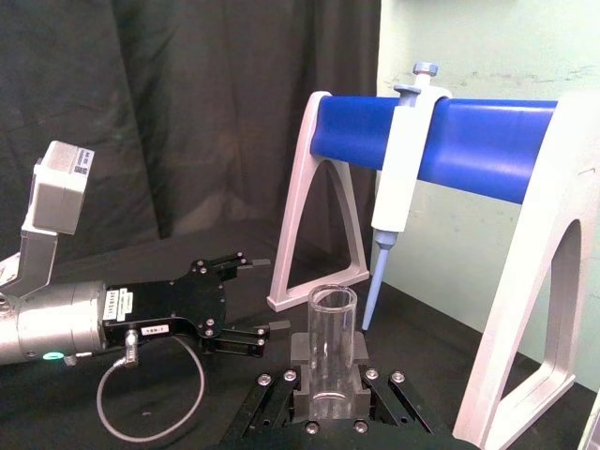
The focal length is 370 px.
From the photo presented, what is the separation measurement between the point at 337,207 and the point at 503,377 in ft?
2.128

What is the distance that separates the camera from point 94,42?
0.559 meters

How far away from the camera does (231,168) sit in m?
0.759

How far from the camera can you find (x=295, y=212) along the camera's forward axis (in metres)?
0.461

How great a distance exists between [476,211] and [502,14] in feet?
1.120

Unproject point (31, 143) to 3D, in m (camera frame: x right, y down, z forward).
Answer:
(-0.412, -0.126, 0.562)

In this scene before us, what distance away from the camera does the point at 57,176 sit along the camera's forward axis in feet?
0.661

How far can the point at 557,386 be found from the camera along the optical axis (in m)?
0.347

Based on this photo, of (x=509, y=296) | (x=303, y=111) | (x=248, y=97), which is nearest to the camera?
(x=509, y=296)

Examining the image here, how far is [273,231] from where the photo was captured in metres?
0.747

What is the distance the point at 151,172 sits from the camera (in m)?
0.680

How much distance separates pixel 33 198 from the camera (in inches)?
7.98

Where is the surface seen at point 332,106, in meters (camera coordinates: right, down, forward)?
(0.037, -0.134, 0.412)

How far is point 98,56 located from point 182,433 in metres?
0.550

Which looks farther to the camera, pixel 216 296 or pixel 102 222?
pixel 102 222

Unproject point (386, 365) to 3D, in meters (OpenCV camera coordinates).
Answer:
(0.096, 0.153, 0.404)

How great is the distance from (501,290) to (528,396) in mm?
163

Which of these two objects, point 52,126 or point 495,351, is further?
point 52,126

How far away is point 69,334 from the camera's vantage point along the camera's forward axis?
0.274 meters

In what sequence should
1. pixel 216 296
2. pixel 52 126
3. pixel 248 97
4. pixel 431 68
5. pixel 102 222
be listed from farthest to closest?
1. pixel 248 97
2. pixel 102 222
3. pixel 52 126
4. pixel 216 296
5. pixel 431 68

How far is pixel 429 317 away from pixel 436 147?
26.2cm

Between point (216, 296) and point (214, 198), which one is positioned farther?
point (214, 198)

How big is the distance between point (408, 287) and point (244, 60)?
64.7cm
